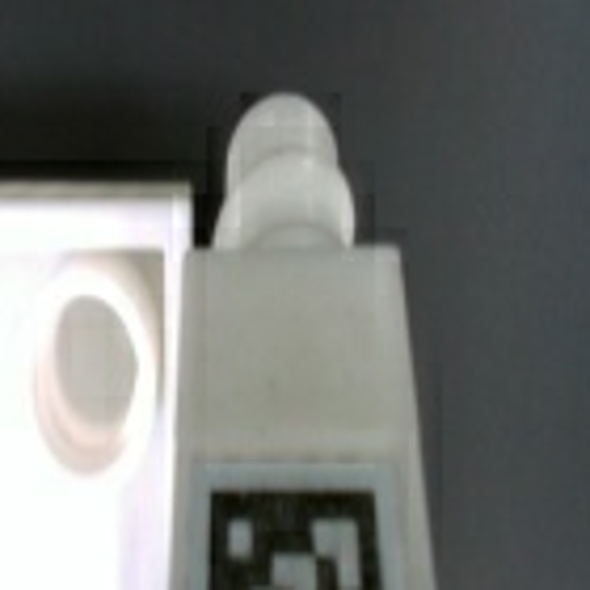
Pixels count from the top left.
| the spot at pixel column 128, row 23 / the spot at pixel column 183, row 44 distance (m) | 0.015 |
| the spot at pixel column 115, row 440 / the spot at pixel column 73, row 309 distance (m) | 0.023 |
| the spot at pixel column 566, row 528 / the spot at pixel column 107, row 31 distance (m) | 0.160 |
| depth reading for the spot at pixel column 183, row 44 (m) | 0.181 |
